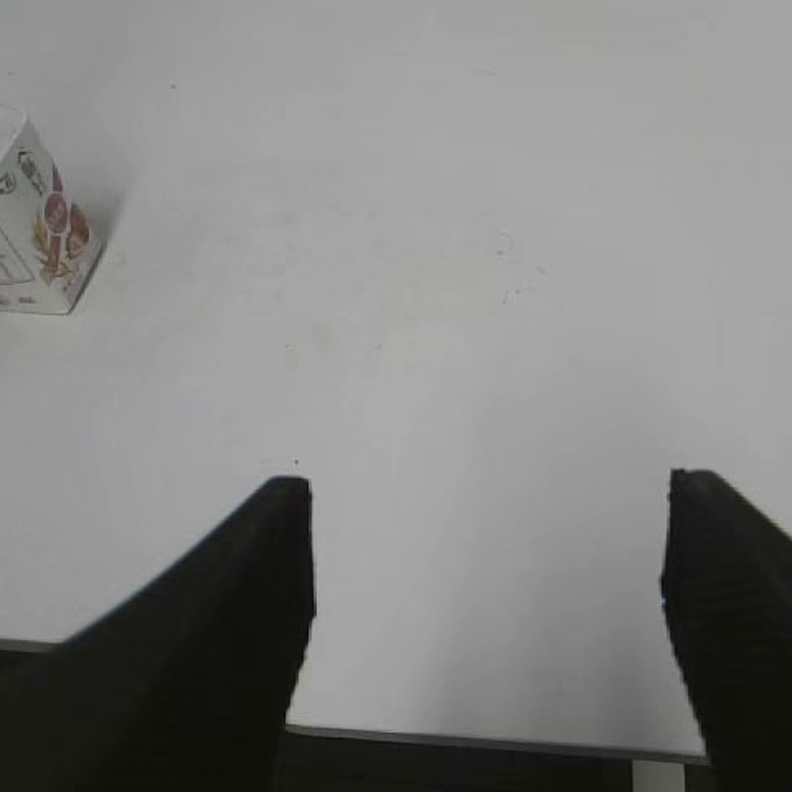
Question: Test item: indicate whether the bottle located at x=32, y=240 is located left or right of the gripper.
Answer: left

Question: How much further along its pointing direction must the tool tip go to reach the level of the bottle located at x=32, y=240? Answer in cm. Just the number.
Answer: 30.6

